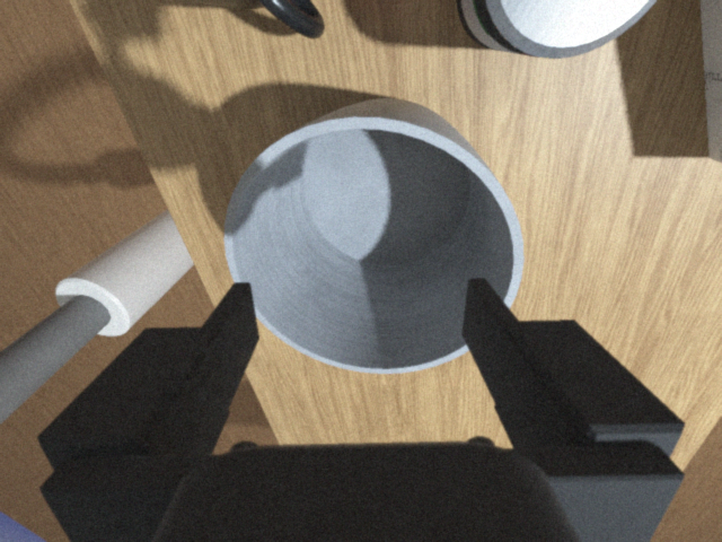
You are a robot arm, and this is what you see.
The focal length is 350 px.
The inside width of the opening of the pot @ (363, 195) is 15.8 centimeters.
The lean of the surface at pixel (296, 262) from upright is 4°.
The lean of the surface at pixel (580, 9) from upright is 90°.
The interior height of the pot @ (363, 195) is 12.0 centimeters.
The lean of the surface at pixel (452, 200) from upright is 90°.
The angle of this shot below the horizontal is 55°.
